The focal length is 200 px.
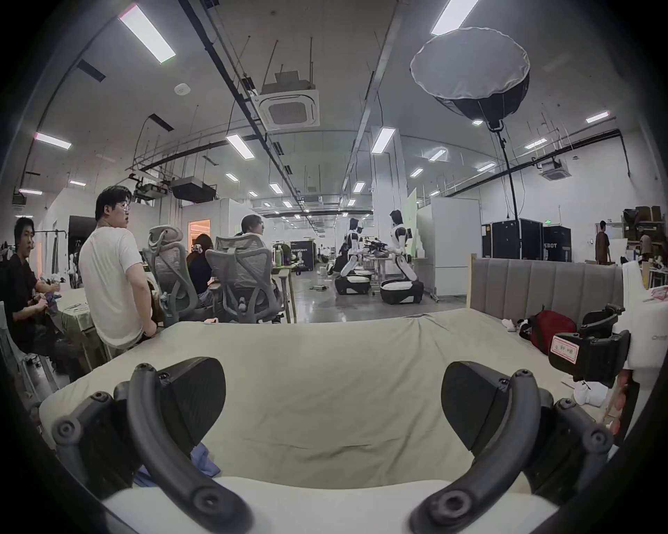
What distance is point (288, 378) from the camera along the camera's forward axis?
578 millimetres

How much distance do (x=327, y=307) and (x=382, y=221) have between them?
3.789 meters

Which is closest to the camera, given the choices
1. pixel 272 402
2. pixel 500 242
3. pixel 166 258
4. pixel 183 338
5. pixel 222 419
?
pixel 222 419

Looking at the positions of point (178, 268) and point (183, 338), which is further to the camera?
point (178, 268)

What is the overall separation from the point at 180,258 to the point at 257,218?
78.3 centimetres

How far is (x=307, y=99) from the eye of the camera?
2.281 metres

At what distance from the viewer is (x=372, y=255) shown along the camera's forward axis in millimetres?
3969

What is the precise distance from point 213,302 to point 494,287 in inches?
81.31

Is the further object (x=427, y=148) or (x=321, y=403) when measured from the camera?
(x=427, y=148)

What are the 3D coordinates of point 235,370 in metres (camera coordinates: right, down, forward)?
(-0.355, 0.371, 0.595)

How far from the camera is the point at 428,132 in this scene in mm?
5223

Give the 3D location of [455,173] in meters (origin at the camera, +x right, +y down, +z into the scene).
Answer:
(4.886, -3.783, 6.423)

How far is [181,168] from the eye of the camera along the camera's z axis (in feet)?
17.120

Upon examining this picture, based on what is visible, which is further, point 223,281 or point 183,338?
point 223,281

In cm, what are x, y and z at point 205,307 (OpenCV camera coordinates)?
(-111.4, 34.7, 146.5)

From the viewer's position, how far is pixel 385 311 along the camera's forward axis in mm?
2754

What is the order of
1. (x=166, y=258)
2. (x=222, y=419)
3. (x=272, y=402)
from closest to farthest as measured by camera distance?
(x=222, y=419) < (x=272, y=402) < (x=166, y=258)

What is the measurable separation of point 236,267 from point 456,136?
772.7cm

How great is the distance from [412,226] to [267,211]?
588.8cm

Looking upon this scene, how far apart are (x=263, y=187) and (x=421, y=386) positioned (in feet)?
27.475

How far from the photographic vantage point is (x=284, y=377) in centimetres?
58.3

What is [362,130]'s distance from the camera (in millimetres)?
4415

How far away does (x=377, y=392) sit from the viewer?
0.495m
